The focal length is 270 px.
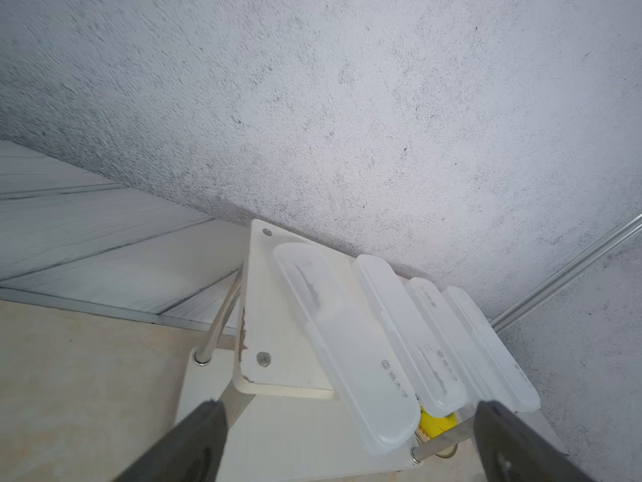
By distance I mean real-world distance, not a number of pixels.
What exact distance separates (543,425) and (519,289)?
0.344m

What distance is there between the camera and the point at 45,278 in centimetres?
46.6

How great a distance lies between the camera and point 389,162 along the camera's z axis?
0.449m

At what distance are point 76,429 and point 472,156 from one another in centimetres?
72.3

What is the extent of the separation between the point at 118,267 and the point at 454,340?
1.816 ft

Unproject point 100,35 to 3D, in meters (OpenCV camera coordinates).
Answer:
(-0.223, -0.195, 0.307)

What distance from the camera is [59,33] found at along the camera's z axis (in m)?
0.303

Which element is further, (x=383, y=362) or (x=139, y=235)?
(x=139, y=235)

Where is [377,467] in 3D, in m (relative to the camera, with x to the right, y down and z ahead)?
(0.108, 0.406, 0.487)

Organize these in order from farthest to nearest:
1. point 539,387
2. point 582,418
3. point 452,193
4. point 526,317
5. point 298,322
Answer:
point 526,317
point 539,387
point 582,418
point 452,193
point 298,322

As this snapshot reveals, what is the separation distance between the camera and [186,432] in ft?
0.251

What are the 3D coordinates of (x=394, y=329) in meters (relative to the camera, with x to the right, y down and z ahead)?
(0.092, 0.103, 0.324)

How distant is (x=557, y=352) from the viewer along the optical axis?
67.4 cm

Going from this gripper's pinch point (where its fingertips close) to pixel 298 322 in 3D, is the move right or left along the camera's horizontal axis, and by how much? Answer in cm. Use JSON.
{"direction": "left", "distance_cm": 2.9}

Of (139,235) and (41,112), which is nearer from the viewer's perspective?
(41,112)

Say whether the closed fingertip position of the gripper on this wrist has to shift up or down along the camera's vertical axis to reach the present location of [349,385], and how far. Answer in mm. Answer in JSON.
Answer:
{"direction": "down", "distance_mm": 68}

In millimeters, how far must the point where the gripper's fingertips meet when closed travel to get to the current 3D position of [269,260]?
218

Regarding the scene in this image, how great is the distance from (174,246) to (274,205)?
181mm

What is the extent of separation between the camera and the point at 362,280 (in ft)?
1.196

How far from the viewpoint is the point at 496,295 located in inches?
29.15

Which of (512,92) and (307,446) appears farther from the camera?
(307,446)

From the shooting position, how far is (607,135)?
47.3 cm

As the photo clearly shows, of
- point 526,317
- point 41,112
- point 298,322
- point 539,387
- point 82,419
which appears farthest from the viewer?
point 526,317

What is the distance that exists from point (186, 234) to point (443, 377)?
1.437 ft

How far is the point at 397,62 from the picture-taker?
363 millimetres

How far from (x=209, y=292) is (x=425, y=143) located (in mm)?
475

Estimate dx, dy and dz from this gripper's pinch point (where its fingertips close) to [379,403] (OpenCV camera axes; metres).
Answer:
(0.046, 0.083, 0.143)
